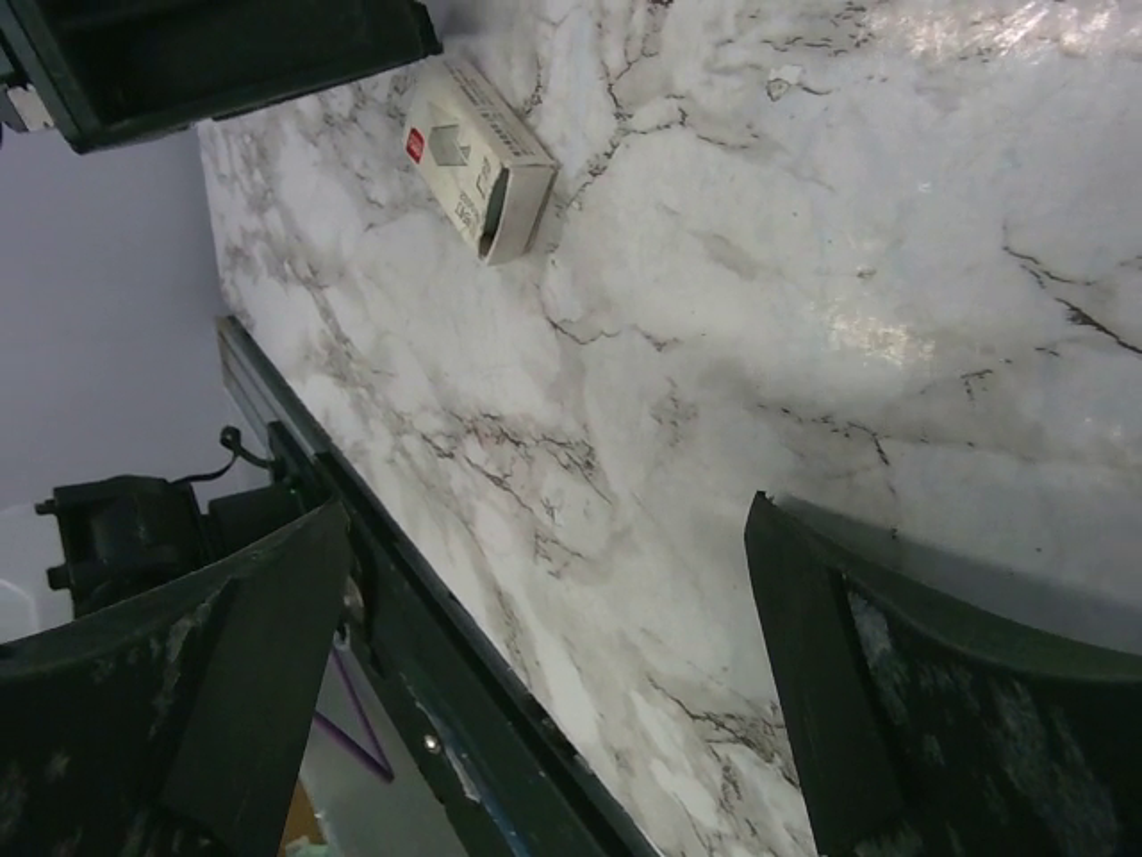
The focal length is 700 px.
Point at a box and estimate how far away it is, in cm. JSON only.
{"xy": [482, 161], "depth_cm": 18.5}
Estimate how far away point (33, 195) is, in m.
0.54
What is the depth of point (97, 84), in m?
0.16
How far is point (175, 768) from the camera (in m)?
0.09
